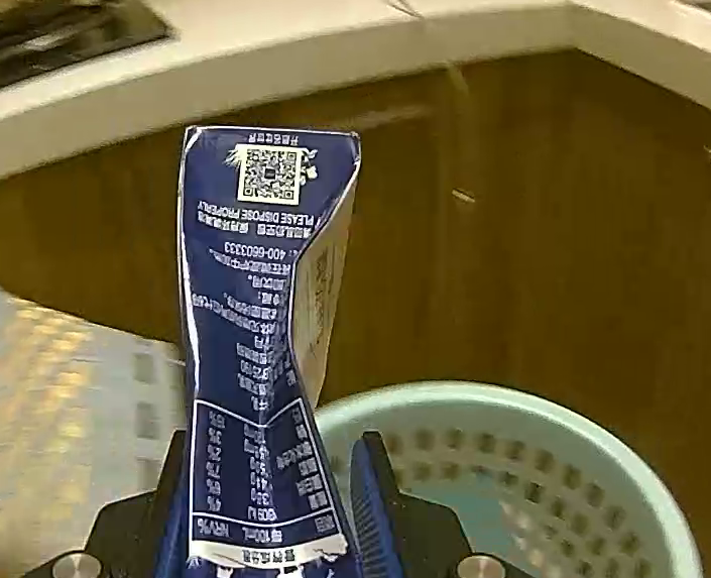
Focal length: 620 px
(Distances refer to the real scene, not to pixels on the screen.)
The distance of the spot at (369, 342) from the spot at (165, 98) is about 0.371 m.
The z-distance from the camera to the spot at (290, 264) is 0.116 m.
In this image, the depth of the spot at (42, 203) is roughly 0.472 m.
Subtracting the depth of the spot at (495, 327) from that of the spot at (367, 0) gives -0.223 m.
